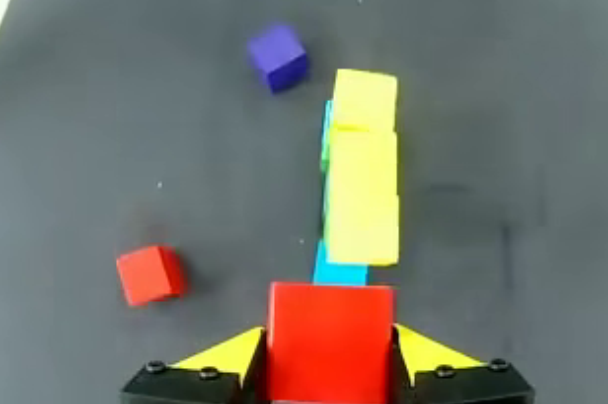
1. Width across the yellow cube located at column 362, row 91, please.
2.9 centimetres
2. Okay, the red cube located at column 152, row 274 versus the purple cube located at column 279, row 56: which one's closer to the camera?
the red cube
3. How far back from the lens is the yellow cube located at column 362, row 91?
19.7 centimetres
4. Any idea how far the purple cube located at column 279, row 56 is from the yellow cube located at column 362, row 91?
9.5 centimetres
